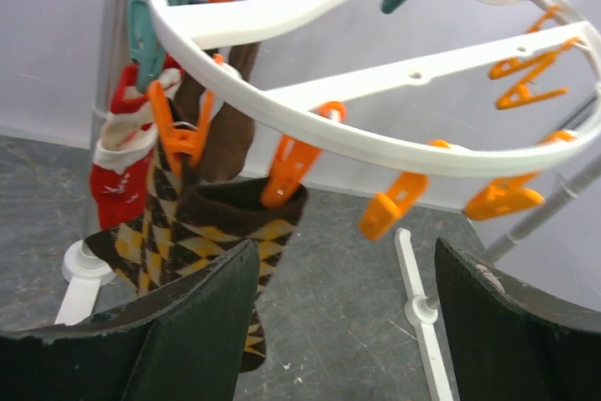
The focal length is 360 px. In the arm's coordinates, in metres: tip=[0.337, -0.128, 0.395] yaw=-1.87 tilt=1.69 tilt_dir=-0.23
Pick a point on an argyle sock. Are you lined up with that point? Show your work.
Argyle sock: at (234, 230)
Going straight down, the gripper lands: below the image
Error right in the image ≈ -0.038 m
Error up in the image ≈ 0.047 m
Image right, in the arm's axes = (cos(yaw), sin(yaw)) = (cos(-1.87), sin(-1.87)) = (-0.295, -0.956)
Image up, in the arm's axes = (-sin(yaw), cos(yaw)) = (0.956, -0.295)
Move = error right × image right + error up × image up = -0.038 × (-0.295, -0.956) + 0.047 × (0.956, -0.295) = (0.056, 0.022) m
Goal = tip + move = (0.337, -0.128) + (0.056, 0.022) = (0.393, -0.106) m
Distance to move = √(0.056² + 0.022²) = 0.060 m
Lined up (within 0.02 m)? 0.060 ≥ 0.02, so no
